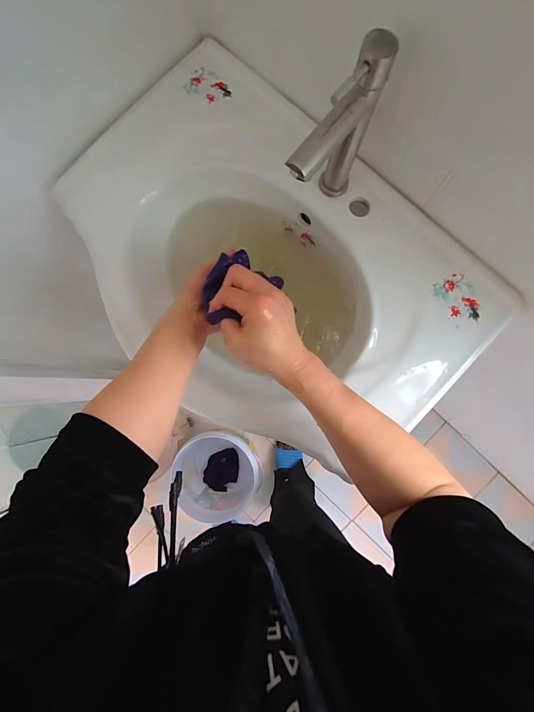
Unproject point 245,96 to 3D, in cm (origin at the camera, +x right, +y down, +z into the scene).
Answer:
(-3.1, -38.4, 47.7)

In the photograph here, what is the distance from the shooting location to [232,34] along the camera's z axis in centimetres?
46.8

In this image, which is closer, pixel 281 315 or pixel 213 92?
pixel 281 315

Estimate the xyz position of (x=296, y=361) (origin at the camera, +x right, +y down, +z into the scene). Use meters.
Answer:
(0.029, 0.005, 0.308)

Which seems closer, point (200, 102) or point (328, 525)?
point (200, 102)

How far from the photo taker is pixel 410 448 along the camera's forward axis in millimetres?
304

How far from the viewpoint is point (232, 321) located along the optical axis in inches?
12.24

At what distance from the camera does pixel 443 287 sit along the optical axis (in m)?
0.43

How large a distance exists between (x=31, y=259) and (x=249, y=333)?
586 mm

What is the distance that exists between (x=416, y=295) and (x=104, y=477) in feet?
1.37

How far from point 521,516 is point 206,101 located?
147.4 cm

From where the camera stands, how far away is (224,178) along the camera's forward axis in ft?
1.66

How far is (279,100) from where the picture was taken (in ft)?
1.55

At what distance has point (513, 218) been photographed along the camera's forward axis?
36.7cm

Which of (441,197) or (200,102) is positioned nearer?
(441,197)

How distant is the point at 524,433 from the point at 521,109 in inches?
51.87

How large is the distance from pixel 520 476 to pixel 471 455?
1.345 ft

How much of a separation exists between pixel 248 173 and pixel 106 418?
42.3 cm

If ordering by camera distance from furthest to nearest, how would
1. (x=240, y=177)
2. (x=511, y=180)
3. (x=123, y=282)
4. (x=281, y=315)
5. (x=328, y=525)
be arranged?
(x=328, y=525) → (x=240, y=177) → (x=123, y=282) → (x=511, y=180) → (x=281, y=315)

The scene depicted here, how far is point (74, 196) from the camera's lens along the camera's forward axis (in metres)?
0.46

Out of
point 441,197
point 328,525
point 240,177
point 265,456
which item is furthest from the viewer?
point 265,456

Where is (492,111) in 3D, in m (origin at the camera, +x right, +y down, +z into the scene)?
(0.241, -0.262, 0.344)

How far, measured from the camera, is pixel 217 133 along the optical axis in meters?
0.49
